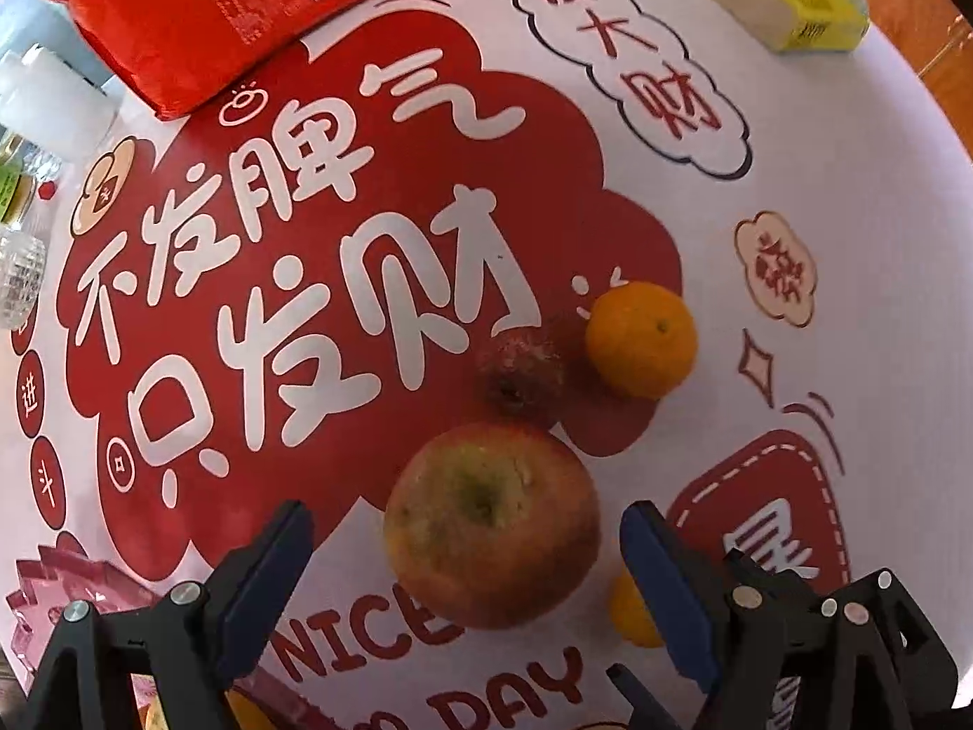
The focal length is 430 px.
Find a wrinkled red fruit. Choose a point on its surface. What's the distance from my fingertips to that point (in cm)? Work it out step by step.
Where the fingertips would meet: pixel (461, 503), depth ~ 13.1 cm
Wrinkled red fruit: pixel (520, 366), depth ~ 13.4 cm
Forward = object depth - fingertip depth = 13.4 - 13.1 = 0.3 cm
Right of the fingertips ~ 1.9 cm
Down from the fingertips ~ -4.2 cm
Total distance = sqrt(forward**2 + right**2 + down**2) = sqrt(0.3**2 + 1.9**2 + (-4.2)**2) = 4.6 cm
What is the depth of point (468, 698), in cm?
15.5
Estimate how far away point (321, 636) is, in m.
0.16
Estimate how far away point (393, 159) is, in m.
0.17
